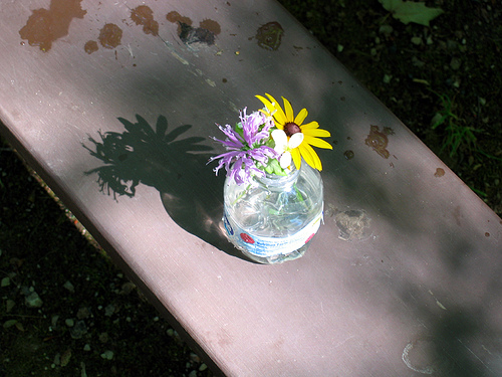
Looking at the surface at column 136, row 117 and the purple wildflower, what sits nearer the lens is the purple wildflower.
The yellow daisy flower at column 295, row 128 sits 41 cm from the camera.
In this image, the depth of the clear plastic vase is roughly 46 cm.
